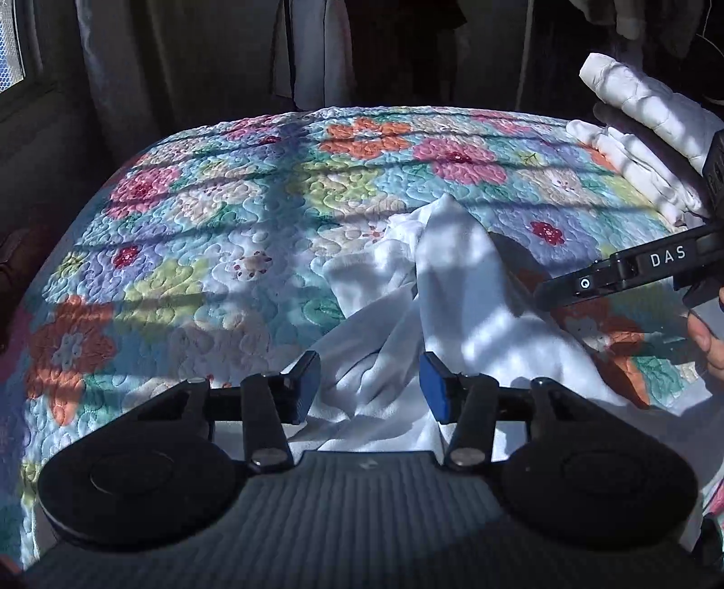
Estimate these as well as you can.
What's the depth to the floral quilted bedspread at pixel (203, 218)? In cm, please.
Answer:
Close to 42.9 centimetres.
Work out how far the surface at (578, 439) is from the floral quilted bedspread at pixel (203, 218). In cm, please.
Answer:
My estimate is 47.7 centimetres.
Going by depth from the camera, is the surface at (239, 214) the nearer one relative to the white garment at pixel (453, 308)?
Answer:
no
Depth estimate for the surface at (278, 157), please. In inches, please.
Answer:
21.1 inches.
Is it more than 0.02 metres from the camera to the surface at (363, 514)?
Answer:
yes
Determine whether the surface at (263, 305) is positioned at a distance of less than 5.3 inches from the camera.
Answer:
no
